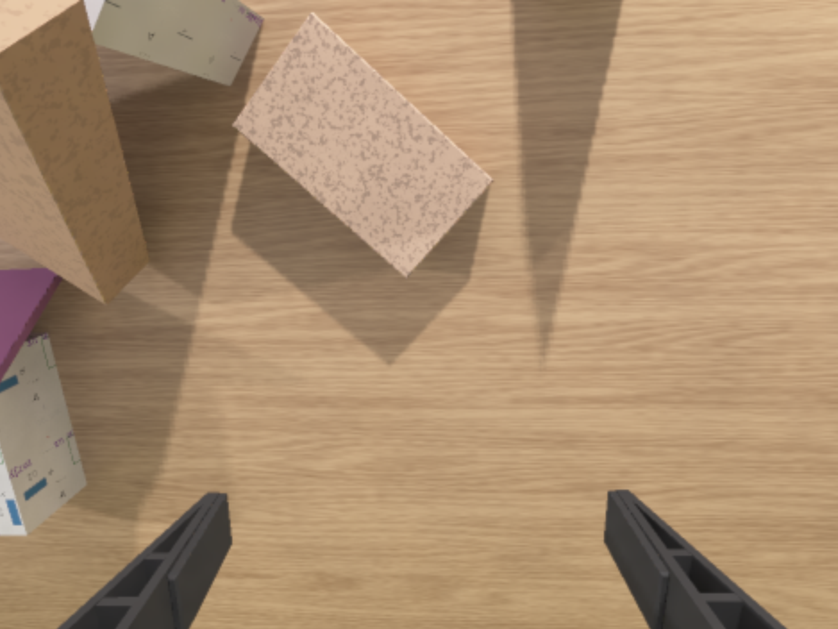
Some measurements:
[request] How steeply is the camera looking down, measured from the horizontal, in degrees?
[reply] approximately 73 deg
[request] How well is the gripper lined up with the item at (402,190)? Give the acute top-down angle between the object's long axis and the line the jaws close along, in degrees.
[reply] approximately 41 deg
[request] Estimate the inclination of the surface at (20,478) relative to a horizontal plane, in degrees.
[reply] approximately 89 deg
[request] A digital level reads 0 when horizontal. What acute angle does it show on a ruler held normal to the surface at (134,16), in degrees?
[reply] approximately 0 deg
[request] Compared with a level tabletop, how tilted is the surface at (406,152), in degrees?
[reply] approximately 0 deg
